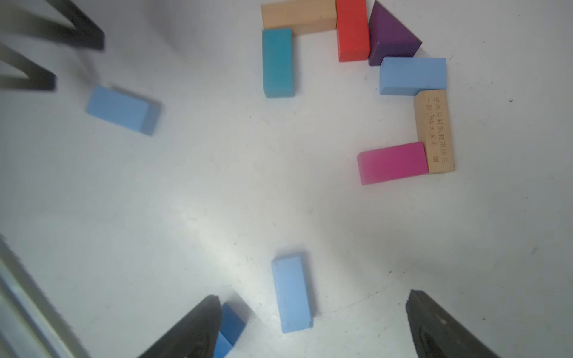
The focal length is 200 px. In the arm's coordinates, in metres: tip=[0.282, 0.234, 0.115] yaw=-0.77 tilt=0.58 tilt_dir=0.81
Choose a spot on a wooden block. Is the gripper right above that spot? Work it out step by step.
Wooden block: at (430, 101)
Going straight down, the gripper lands at: (296, 255)
Offset right in the picture ≈ 0.121 m
Offset up in the picture ≈ 0.130 m
Picture right, in the arm's axes = (cos(yaw), sin(yaw)) = (cos(-0.77), sin(-0.77)) = (0.718, -0.696)
Picture up, in the arm's axes = (-sin(yaw), cos(yaw)) = (0.696, 0.718)
Move = offset right * picture right + offset up * picture up = 0.121 * (0.718, -0.696) + 0.130 * (0.696, 0.718) = (0.177, 0.009) m
Target = tip + move = (0.282, 0.234) + (0.177, 0.009) = (0.459, 0.243) m
Distance to move = sqrt(0.177^2 + 0.009^2) = 0.177 m
Lined up (within 0.02 m)? 0.177 >= 0.02, so no
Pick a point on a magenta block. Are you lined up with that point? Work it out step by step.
Magenta block: at (398, 162)
Going straight down, the gripper lands at: (296, 255)
Offset right in the picture ≈ 0.089 m
Offset up in the picture ≈ 0.078 m
Picture right, in the arm's axes = (cos(yaw), sin(yaw)) = (cos(-0.77), sin(-0.77)) = (0.718, -0.696)
Picture up, in the arm's axes = (-sin(yaw), cos(yaw)) = (0.696, 0.718)
Move = offset right * picture right + offset up * picture up = 0.089 * (0.718, -0.696) + 0.078 * (0.696, 0.718) = (0.118, -0.006) m
Target = tip + move = (0.282, 0.234) + (0.118, -0.006) = (0.400, 0.228) m
Distance to move = sqrt(0.118^2 + (-0.006)^2) = 0.118 m
Lined up (within 0.02 m)? 0.118 >= 0.02, so no
